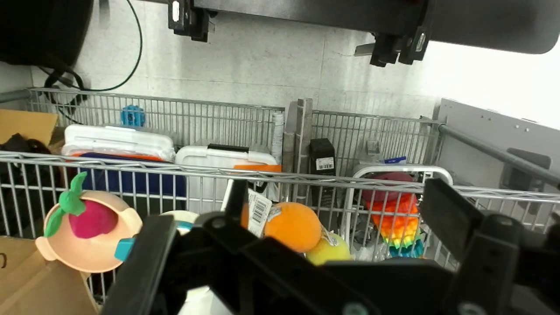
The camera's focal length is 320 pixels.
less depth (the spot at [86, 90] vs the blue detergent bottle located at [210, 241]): Not in frame.
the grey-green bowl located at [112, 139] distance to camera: No grey-green bowl in this image.
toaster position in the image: Not visible.
